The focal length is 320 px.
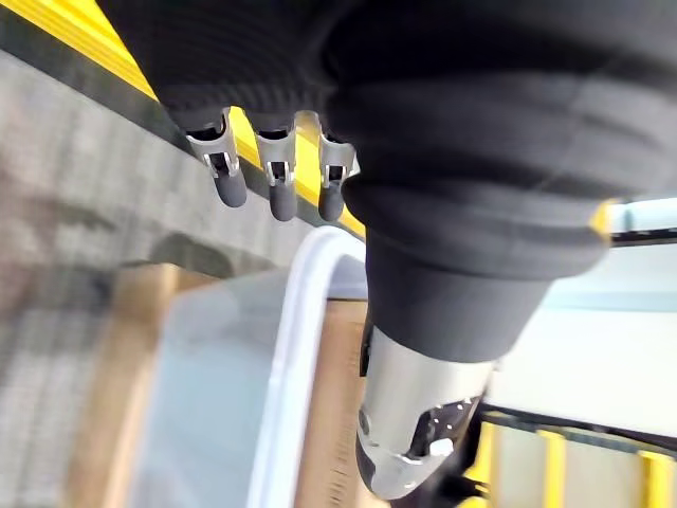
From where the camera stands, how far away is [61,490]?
484mm

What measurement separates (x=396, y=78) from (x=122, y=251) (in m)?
0.659

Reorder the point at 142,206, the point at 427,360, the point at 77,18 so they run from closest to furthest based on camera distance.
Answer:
1. the point at 427,360
2. the point at 77,18
3. the point at 142,206

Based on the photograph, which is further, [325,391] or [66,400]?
[66,400]

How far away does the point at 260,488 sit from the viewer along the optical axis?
9.12 inches

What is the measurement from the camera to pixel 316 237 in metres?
0.257

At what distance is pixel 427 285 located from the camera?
74 mm

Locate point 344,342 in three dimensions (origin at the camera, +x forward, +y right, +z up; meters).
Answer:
(0.251, -0.001, -0.061)

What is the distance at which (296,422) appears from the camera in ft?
0.759

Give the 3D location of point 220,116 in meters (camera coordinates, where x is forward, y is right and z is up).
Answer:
(0.105, -0.041, 0.048)

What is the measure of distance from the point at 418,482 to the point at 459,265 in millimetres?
114

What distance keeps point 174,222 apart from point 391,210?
68.5cm

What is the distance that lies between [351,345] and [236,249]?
1.939 ft

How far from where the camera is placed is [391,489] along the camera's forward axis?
142mm

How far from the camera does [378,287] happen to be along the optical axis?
0.281 feet

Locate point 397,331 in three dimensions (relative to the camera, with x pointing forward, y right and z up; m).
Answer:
(0.089, 0.014, -0.019)

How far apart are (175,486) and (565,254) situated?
42.9 centimetres

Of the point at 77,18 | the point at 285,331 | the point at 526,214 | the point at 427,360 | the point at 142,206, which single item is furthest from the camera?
the point at 142,206

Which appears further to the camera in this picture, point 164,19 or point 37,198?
point 37,198

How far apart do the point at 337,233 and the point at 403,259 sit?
19.4 cm

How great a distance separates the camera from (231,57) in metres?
0.073

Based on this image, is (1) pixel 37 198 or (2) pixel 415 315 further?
(1) pixel 37 198

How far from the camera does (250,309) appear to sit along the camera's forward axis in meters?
0.322
